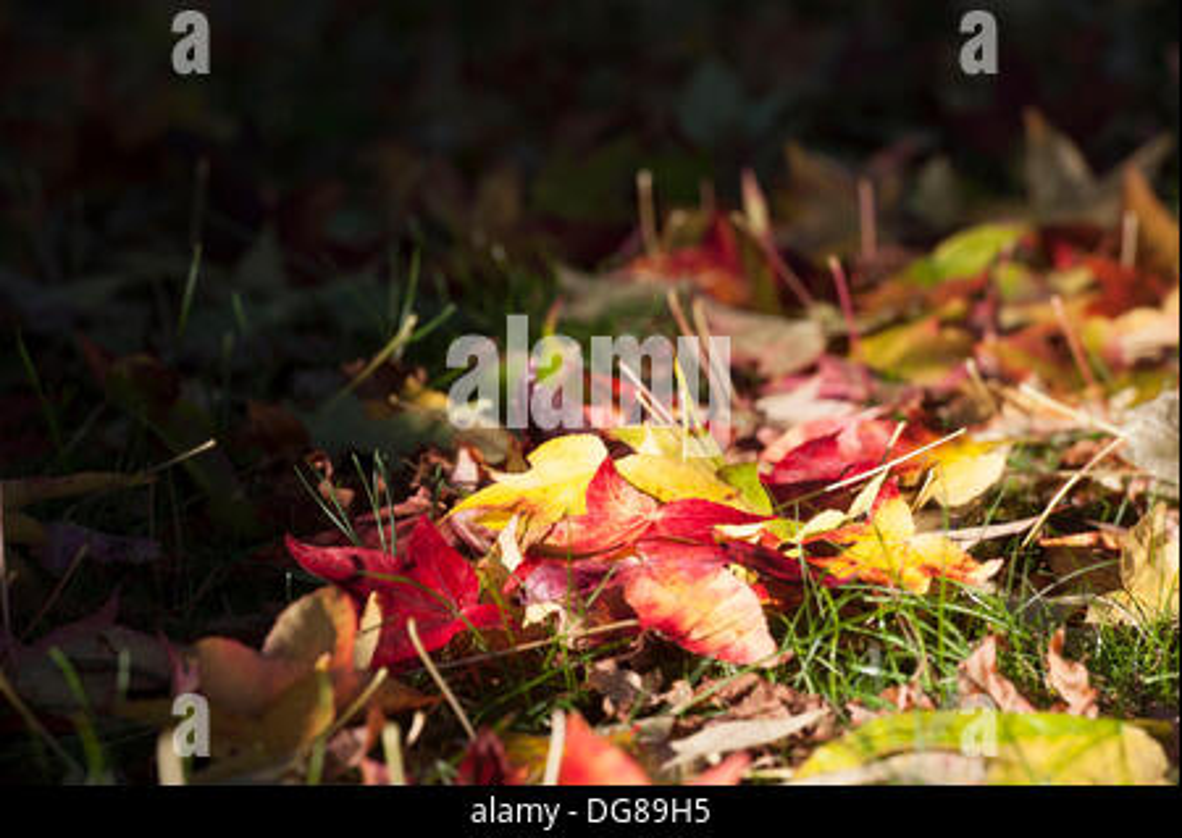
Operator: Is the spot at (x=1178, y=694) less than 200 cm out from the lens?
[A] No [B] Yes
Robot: B
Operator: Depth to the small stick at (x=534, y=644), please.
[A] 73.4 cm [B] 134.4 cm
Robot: A
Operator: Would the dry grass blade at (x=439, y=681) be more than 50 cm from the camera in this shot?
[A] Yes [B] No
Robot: A
